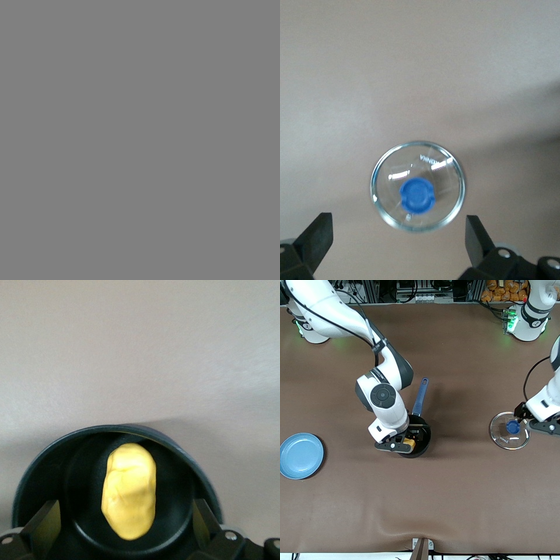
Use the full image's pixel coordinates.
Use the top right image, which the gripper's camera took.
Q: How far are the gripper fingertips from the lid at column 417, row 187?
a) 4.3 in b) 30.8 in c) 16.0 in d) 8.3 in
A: d
